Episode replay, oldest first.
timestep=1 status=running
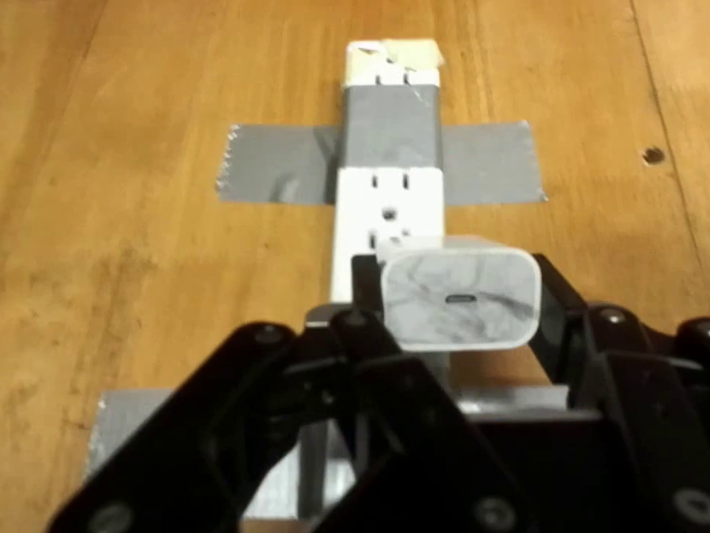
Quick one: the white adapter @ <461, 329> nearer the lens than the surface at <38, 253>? Yes.
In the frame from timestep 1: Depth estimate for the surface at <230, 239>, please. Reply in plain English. 25.4 centimetres from the camera.
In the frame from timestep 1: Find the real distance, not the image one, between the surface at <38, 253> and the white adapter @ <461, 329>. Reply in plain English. 21.2 centimetres or so.
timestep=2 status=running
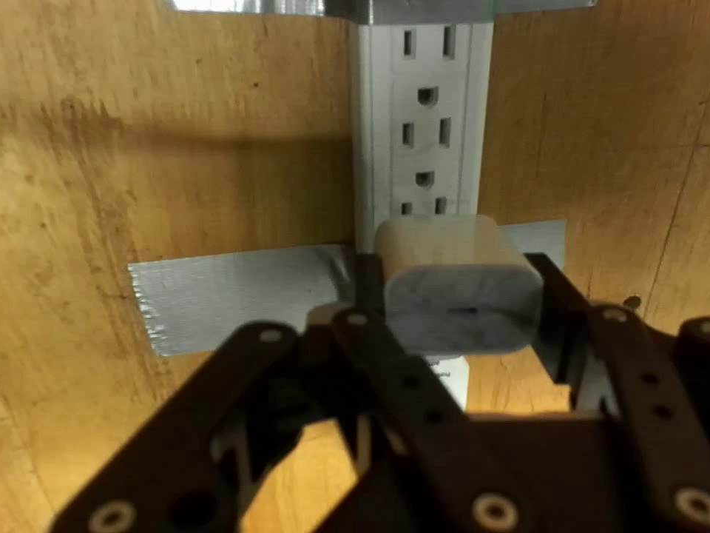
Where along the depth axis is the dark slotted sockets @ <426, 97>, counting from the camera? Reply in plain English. About 18.6 centimetres.
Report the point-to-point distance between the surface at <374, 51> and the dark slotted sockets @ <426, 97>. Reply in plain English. Best guess: 2.6 centimetres.
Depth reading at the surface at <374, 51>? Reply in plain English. 17.1 centimetres or so.
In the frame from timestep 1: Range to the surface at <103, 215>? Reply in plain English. Close to 26.8 centimetres.
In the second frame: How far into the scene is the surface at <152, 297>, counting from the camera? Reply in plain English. I'd say 22.9 centimetres.
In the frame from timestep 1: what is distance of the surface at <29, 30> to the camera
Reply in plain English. The camera is 34.7 centimetres from the surface at <29, 30>.
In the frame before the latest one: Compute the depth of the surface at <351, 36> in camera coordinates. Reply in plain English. 32.3 centimetres from the camera.
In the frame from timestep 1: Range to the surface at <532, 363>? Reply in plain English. I'd say 21.8 centimetres.
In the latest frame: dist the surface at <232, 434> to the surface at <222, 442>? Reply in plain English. Somewhere around 0.4 centimetres.
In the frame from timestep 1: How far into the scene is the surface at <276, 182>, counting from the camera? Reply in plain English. Looks like 27.1 centimetres.
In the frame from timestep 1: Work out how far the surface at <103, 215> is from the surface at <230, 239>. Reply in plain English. approx 6.8 centimetres
